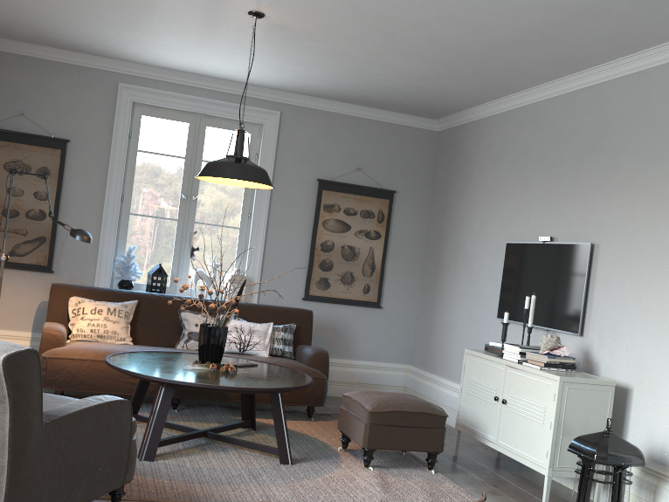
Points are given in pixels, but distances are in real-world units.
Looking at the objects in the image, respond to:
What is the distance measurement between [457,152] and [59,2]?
365 cm

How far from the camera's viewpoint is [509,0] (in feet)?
13.7

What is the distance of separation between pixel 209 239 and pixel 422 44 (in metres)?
2.80

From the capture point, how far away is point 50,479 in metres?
2.90

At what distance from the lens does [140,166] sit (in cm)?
678

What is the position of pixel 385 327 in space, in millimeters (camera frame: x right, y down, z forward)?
(493, 742, 7467)

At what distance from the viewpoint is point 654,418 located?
14.3ft

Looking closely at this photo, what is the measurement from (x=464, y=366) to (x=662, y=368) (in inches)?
56.2

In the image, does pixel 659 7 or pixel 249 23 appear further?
pixel 249 23

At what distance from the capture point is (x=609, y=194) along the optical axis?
4.99 m

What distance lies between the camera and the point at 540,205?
18.8 feet

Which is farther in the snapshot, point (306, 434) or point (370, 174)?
point (370, 174)

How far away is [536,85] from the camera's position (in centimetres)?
583

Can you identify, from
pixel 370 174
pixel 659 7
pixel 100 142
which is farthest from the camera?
pixel 370 174

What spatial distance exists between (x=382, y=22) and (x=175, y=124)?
2.71m

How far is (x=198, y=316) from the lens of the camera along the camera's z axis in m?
6.10

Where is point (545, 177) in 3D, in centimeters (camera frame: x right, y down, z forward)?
(154, -54, 571)

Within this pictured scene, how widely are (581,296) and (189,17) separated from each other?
3.16 meters

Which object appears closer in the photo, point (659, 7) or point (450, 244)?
point (659, 7)

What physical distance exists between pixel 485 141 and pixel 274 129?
188 centimetres

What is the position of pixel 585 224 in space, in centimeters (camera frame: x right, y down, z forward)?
(167, -17, 518)

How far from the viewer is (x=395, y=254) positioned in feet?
24.5

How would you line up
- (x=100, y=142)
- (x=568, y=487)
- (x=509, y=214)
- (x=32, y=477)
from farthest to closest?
(x=100, y=142)
(x=509, y=214)
(x=568, y=487)
(x=32, y=477)
